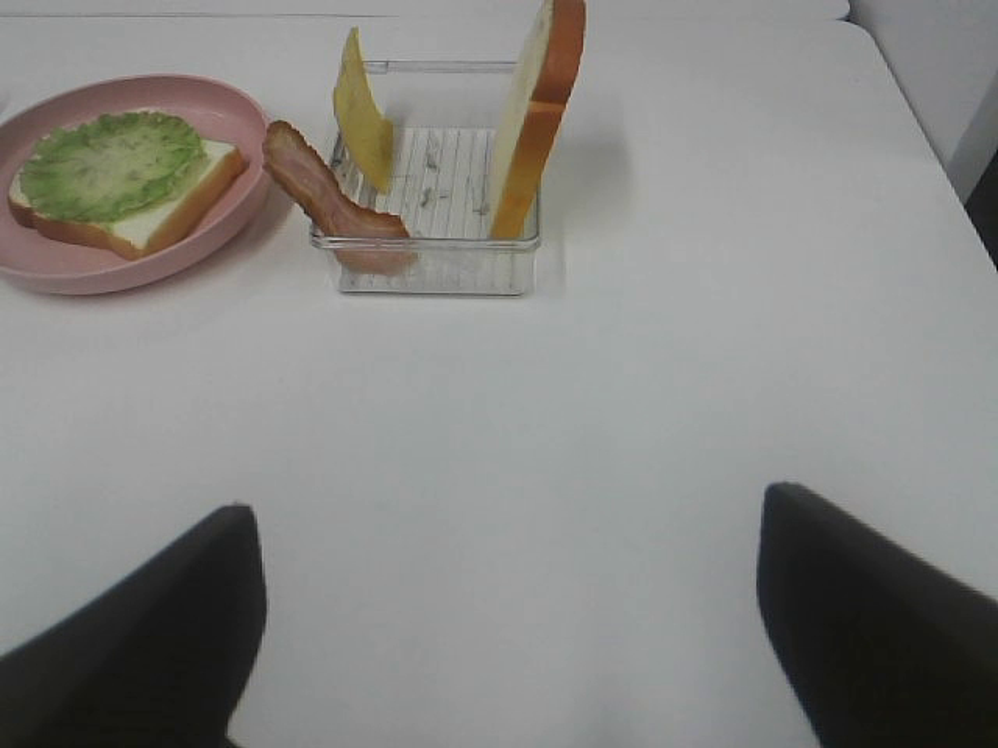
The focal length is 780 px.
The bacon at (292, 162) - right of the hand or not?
Nope
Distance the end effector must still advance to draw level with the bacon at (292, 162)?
The bacon at (292, 162) lies ahead of the gripper tips, along the gripper axis, by 0.340 m.
